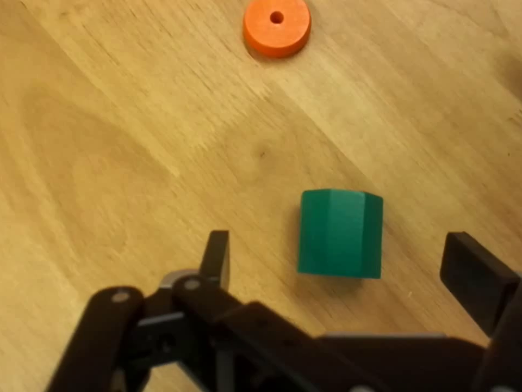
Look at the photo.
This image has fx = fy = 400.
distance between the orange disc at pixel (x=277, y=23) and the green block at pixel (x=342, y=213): 4.5 inches
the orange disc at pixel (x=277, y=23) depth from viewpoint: 8.5 inches
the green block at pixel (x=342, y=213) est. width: 1.4 inches
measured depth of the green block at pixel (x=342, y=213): 6.7 inches
